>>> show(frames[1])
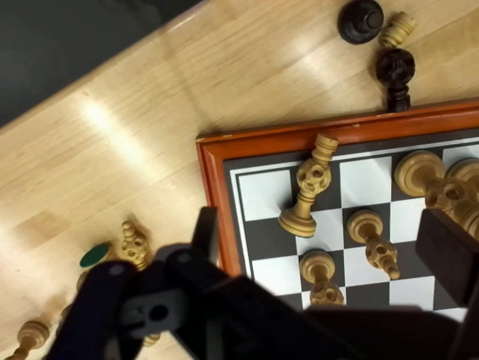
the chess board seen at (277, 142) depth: 278 millimeters
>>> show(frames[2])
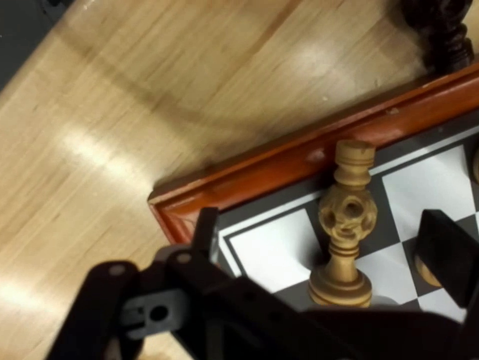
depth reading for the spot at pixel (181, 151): 180 millimeters
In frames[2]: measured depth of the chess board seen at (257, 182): 172 millimeters
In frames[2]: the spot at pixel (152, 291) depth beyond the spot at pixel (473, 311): 26 millimeters
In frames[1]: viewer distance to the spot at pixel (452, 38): 261 millimeters
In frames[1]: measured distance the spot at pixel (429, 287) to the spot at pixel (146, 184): 260 millimeters
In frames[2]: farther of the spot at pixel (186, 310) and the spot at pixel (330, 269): the spot at pixel (330, 269)
